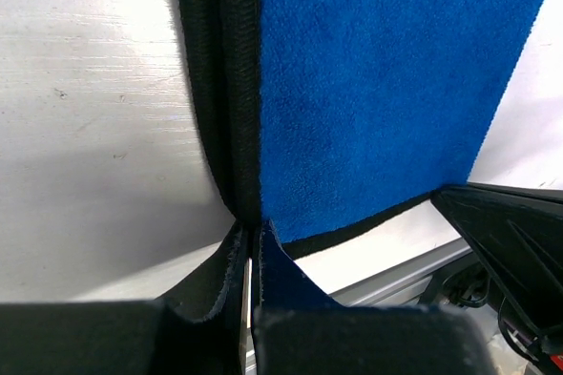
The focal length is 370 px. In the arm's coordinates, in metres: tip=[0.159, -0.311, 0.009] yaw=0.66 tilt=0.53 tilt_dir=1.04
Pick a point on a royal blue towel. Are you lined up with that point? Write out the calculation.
Royal blue towel: at (395, 31)
Going straight down, the gripper lands at: (254, 223)
Offset right in the picture ≈ 0.053 m
Offset up in the picture ≈ 0.069 m
Picture right, in the arm's axes = (cos(yaw), sin(yaw)) = (cos(0.66), sin(0.66)) = (0.790, 0.613)
Picture up, in the arm's axes = (-sin(yaw), cos(yaw)) = (-0.613, 0.790)
Move = offset right × picture right + offset up × picture up = 0.053 × (0.790, 0.613) + 0.069 × (-0.613, 0.790) = (0.000, 0.087) m
New position = tip + move = (0.159, -0.311) + (0.000, 0.087) = (0.159, -0.224) m
Distance to move = √(0.000² + 0.087²) = 0.087 m
Lined up (within 0.02 m)? 0.087 ≥ 0.02, so no
